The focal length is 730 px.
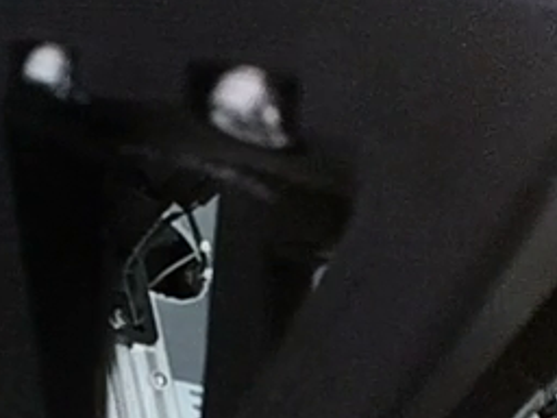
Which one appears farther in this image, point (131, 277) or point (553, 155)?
point (131, 277)

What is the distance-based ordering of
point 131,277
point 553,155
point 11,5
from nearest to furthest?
point 553,155, point 11,5, point 131,277

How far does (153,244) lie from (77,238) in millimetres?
488

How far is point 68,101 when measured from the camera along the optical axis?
65 millimetres

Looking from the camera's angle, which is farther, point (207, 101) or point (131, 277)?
point (131, 277)

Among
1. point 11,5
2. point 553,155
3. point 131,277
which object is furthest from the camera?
point 131,277

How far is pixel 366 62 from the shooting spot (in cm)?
4.6

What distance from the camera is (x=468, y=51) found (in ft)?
0.140

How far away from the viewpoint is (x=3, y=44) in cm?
6.3

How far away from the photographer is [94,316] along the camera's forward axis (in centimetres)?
7.2

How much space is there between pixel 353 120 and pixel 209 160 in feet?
0.071

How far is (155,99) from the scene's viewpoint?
0.057 metres

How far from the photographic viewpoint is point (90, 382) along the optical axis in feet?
0.231

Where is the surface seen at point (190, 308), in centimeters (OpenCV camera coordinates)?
(-6.5, 7.3, 53.7)

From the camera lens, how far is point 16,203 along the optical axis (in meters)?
0.065

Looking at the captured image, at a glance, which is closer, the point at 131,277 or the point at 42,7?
the point at 42,7

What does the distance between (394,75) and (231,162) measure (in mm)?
22

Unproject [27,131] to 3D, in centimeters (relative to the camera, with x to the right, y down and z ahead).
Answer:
(-2.3, -0.8, 6.6)

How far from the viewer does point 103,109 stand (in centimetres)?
6.5

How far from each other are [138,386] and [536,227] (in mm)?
426

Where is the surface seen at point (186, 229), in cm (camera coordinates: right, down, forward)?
(-7.6, 1.7, 59.8)

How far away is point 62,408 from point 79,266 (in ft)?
0.047
